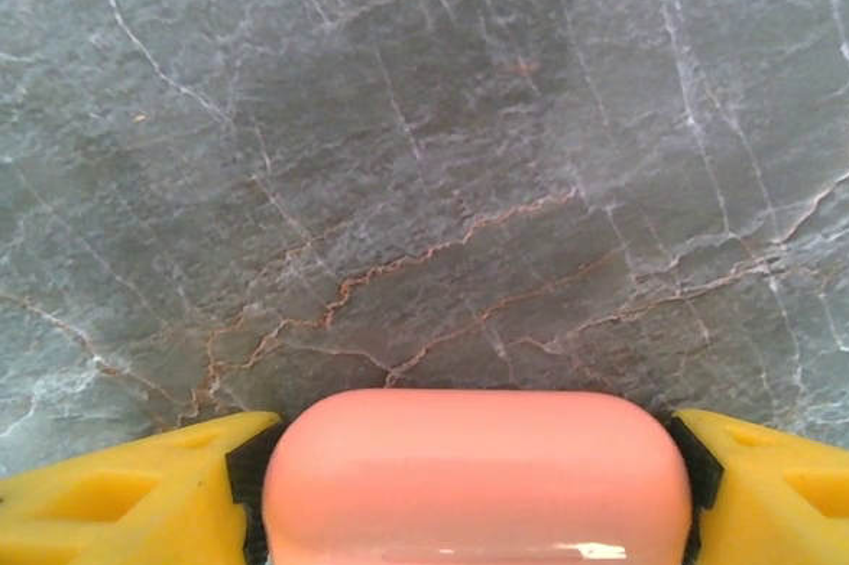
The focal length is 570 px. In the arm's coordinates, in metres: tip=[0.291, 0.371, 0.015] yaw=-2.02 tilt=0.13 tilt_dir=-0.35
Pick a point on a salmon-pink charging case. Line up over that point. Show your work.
Salmon-pink charging case: pixel (391, 480)
Going straight down, the gripper lands at: (470, 434)
Error right in the image: about -0.010 m
Error up in the image: about 0.011 m (measured in the arm's xy plane; from this camera angle, the point appears below the landing spot)
Image right, in the arm's axes = (cos(yaw), sin(yaw)) = (cos(-2.02), sin(-2.02)) = (-0.434, -0.901)
Image up, in the arm's axes = (-sin(yaw), cos(yaw)) = (0.901, -0.434)
Move = error right * image right + error up * image up = -0.010 * (-0.434, -0.901) + 0.011 * (0.901, -0.434) = (0.014, 0.004) m
Target = tip + move = (0.291, 0.371) + (0.014, 0.004) = (0.305, 0.375) m
Distance to move = sqrt(0.014^2 + 0.004^2) = 0.015 m
Lined up already (within 0.02 m)? 0.015 < 0.02, so yes
